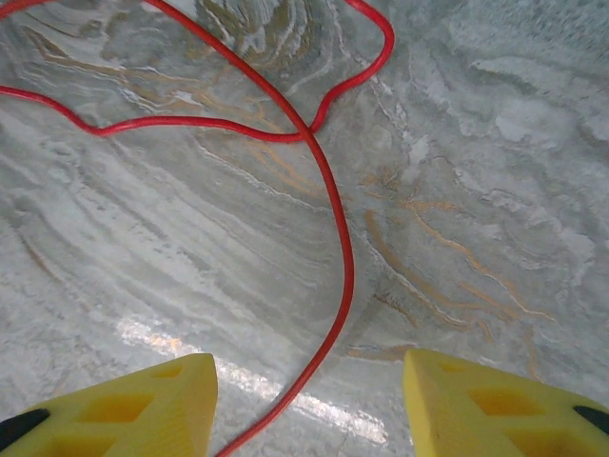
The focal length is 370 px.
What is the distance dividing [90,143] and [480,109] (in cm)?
14.1

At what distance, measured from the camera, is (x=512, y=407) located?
7.2 centimetres

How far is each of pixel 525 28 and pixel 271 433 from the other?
166 mm

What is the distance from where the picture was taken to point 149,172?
5.43 inches

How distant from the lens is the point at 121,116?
0.138 metres

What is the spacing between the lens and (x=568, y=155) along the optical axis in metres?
0.120

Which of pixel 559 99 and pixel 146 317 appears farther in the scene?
pixel 146 317

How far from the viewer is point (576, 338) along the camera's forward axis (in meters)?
0.123

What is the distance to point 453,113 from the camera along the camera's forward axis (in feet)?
0.407

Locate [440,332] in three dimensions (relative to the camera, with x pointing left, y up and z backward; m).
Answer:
(-0.046, -0.036, -0.128)

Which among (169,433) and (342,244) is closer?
(169,433)

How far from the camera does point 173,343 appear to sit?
0.459 ft

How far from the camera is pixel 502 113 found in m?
0.122

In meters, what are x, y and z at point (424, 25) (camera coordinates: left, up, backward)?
(-0.040, 0.068, -0.124)

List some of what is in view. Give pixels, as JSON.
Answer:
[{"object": "red cable", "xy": [347, 276]}]

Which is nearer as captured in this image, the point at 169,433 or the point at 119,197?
the point at 169,433

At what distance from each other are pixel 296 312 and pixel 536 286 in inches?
3.22

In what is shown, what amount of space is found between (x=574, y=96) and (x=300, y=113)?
9.0 cm
